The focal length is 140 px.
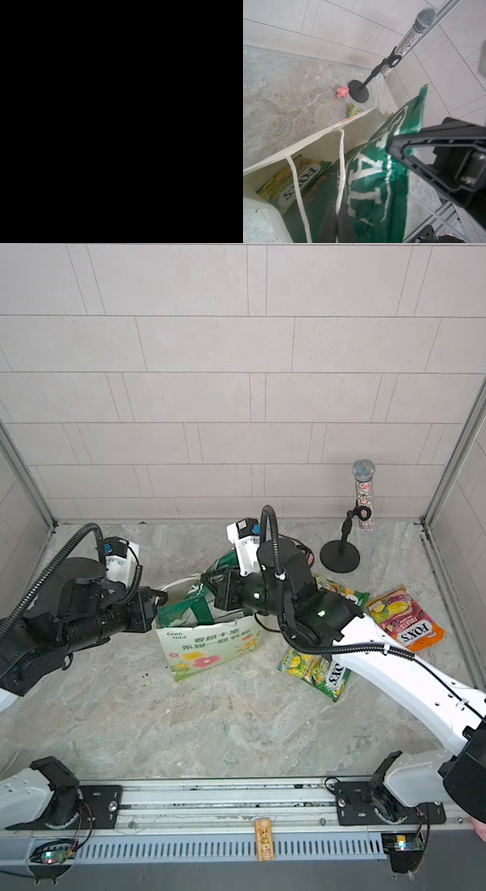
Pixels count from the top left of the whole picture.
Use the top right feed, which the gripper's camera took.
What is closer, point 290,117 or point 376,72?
point 290,117

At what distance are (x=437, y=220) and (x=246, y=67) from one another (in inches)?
34.86

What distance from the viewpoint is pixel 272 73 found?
419 mm

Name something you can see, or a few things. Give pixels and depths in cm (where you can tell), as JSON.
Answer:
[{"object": "small pink toy", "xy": [342, 91], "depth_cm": 55.2}, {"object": "large dark green chips bag", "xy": [377, 180]}]

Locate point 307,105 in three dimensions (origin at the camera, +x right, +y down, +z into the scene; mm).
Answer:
(-205, -54, 454)

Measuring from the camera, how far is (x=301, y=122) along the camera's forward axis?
1.353ft

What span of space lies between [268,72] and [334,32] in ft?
1.004

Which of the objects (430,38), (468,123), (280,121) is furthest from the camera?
(430,38)

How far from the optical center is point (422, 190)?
0.640 metres

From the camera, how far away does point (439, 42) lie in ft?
2.395

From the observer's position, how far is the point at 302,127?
407 millimetres

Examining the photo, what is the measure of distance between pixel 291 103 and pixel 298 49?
251 millimetres

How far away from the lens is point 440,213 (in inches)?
25.14

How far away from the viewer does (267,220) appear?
0.255 metres

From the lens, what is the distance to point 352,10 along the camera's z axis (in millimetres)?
521

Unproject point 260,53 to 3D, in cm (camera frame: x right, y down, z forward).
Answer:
(-36.5, -22.5, 42.1)

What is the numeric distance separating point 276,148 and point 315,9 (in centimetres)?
45.0

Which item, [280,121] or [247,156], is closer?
[247,156]
